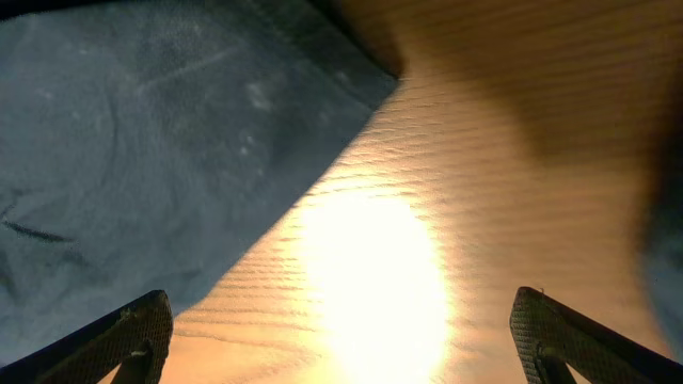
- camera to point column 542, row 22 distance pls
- around 11.0 centimeters
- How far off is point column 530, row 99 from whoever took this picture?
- around 11.9 centimeters
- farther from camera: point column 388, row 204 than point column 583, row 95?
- yep
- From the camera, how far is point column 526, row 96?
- around 11.9 centimeters
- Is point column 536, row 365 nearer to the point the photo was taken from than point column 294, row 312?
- yep
